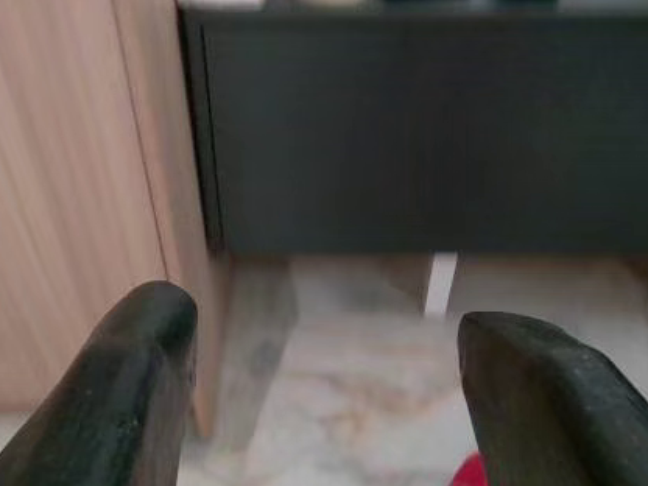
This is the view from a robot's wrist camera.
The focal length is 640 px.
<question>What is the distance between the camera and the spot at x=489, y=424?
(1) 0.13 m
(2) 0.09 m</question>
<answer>(2)</answer>
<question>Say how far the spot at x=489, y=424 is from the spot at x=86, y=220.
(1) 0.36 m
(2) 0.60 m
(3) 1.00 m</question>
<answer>(2)</answer>
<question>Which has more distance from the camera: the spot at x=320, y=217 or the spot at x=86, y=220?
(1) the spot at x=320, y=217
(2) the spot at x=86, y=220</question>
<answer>(1)</answer>
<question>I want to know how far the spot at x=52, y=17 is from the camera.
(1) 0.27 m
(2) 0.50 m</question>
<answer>(2)</answer>
